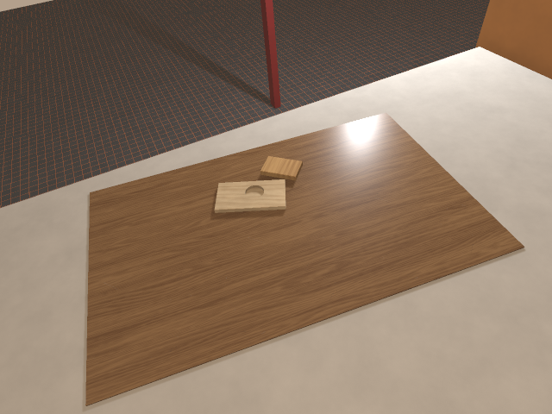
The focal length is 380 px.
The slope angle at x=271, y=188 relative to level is 0 degrees.
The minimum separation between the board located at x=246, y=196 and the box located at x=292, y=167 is 0.8cm.
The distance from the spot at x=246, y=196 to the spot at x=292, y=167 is 11.3cm.
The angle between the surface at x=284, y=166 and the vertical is 90 degrees.
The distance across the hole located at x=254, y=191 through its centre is 3.6cm.
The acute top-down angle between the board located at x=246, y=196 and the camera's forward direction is 85 degrees.
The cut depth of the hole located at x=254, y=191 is 0.6cm.
